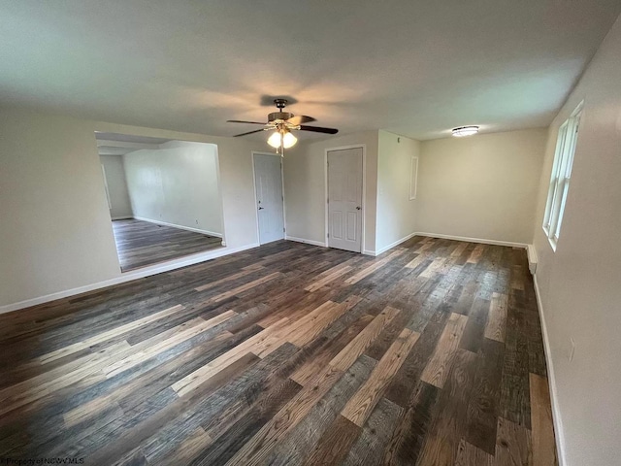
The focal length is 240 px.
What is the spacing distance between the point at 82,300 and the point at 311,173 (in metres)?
4.50

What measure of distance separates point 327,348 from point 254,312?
1.06 metres

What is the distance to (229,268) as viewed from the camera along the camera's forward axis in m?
4.43

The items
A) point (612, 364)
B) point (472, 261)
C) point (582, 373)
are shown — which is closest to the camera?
point (612, 364)

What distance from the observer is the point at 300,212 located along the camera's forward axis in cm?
607

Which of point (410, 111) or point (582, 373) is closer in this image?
point (582, 373)

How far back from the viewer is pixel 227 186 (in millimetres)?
5059

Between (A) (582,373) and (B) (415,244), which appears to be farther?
(B) (415,244)

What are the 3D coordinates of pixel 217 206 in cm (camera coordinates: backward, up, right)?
(-646, 71, -245)

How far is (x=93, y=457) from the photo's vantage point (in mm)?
1396

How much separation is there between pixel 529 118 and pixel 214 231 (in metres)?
6.96

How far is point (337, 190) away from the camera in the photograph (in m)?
5.26

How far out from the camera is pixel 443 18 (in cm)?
138

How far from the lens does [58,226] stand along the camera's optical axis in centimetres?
331

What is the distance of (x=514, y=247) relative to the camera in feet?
17.1

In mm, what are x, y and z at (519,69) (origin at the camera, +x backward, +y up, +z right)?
(-2049, 1372, 1754)

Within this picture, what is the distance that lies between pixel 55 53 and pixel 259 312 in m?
2.75

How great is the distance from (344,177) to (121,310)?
4.24 metres

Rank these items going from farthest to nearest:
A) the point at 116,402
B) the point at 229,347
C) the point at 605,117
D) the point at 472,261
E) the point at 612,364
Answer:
the point at 472,261
the point at 229,347
the point at 116,402
the point at 605,117
the point at 612,364

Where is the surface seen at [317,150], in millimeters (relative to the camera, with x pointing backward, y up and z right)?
(-5379, 1806, 160)

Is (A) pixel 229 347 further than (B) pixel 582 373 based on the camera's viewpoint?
Yes

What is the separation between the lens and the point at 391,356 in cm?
214

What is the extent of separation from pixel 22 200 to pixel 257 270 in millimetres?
3113
